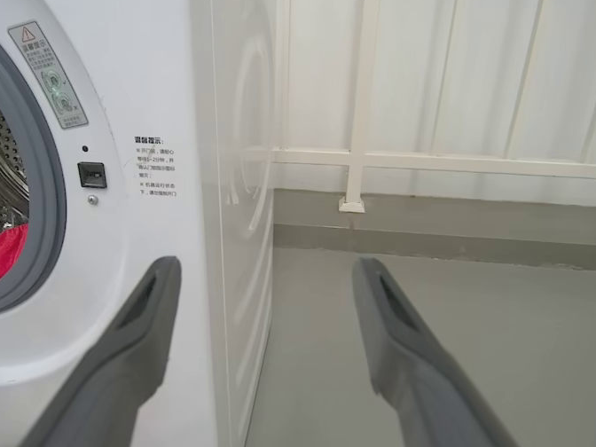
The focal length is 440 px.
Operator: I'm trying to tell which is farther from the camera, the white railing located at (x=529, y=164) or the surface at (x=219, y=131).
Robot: the white railing located at (x=529, y=164)
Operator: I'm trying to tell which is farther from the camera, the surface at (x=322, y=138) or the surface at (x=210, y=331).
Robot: the surface at (x=322, y=138)
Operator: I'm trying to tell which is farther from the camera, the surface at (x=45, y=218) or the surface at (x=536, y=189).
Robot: the surface at (x=536, y=189)
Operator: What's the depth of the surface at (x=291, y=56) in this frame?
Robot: around 1019 millimeters
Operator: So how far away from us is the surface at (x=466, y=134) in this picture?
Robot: around 1122 millimeters
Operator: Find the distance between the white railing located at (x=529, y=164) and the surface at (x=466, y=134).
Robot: around 159 millimeters
